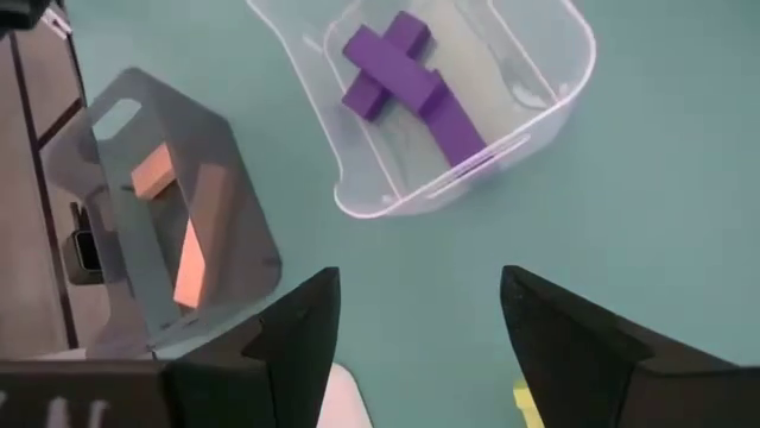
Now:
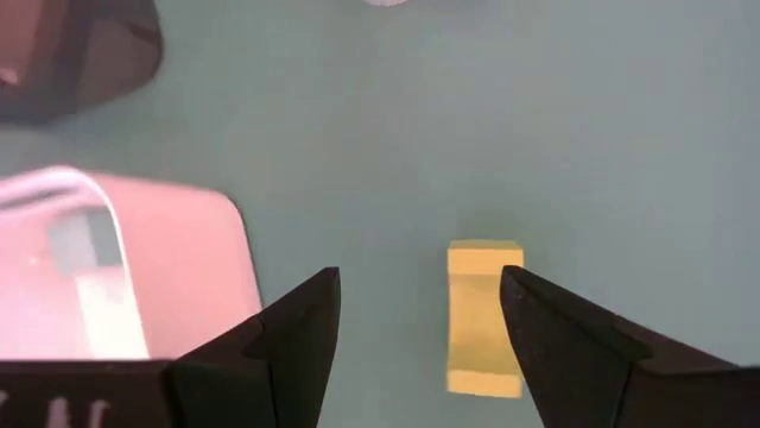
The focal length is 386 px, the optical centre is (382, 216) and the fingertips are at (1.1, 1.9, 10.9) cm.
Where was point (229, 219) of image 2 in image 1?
[345, 383]
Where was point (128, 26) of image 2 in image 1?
[261, 259]
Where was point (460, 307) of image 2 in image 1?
out of view
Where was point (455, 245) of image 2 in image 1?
[517, 388]
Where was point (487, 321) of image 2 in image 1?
out of view
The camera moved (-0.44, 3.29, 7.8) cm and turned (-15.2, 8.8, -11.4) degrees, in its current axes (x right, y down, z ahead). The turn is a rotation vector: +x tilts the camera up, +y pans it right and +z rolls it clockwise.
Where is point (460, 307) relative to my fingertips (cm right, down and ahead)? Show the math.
In image 1: out of view, so can't triangulate
Depth by eye ≈ 16.1 cm
Right of the camera = (x - centre x) × depth / focal length = (460 - 382) × 16.1 / 386 = 3.3 cm
Down from the camera = (y - centre y) × depth / focal length = (307 - 216) × 16.1 / 386 = 3.8 cm
From the fingertips = (right, down, depth) - fingertips = (3.3, 3.8, 16.1) - (1.1, 1.9, 10.9) = (2.2, 1.9, 5.2) cm
Between the fingers? no
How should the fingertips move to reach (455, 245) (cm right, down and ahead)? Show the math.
In image 1: (517, 388)
Lens distortion: small
Without the rotation = (517, 388) rotated by (15.2, -8.8, 11.4) degrees = (423, 287)
Shift in y = 287 - 245 = 42 px
Pixels from centre = 287 - 216 = 71 px
Depth = (focal length × move down - pixels from centre × move ahead) / shift = (386 × 3.29 - 71 × 7.8) / 42 = (1269.94 - 553.8) / 42 = 716.14 / 42 = 17.1 cm
Right of the camera = (x - centre x) × depth / focal length = (455 - 382) × 17.1 / 386 = 3.2 cm
Down from the camera = (y - centre y) × depth / focal length = (245 - 216) × 17.1 / 386 = 1.3 cm
From the fingertips = (right, down, depth) - fingertips = (3.2, 1.3, 17.1) - (1.1, 1.9, 10.9) = (2.1, -0.6, 6.2) cm
Between the fingers? no
